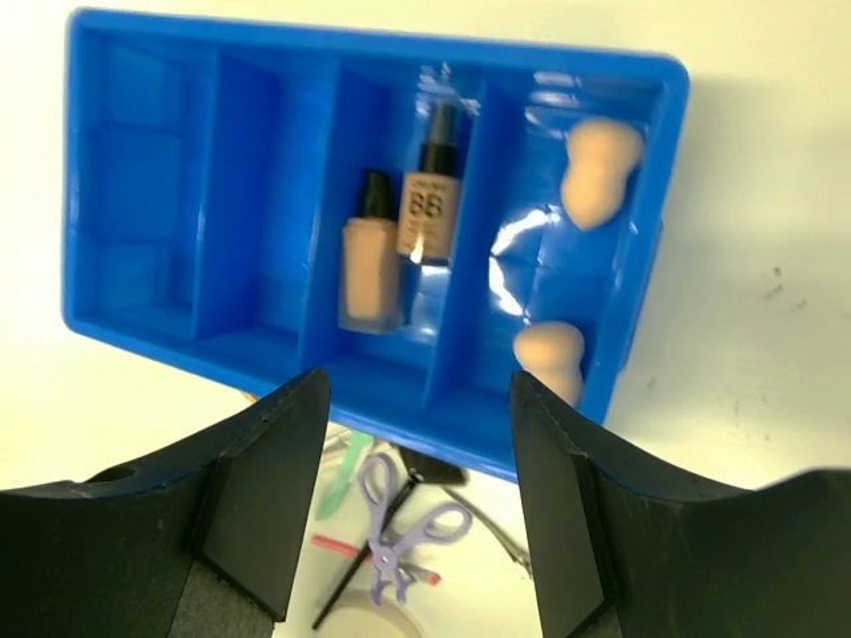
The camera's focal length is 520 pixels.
depth of the blue compartment tray at pixel 253,200
Tell me briefly. 35.9 centimeters.
To get my fingers lined up with the blue compartment tray at pixel 253,200, which way and how far do I move sideways? Tell me briefly. Looks like 12.3 centimeters to the left.
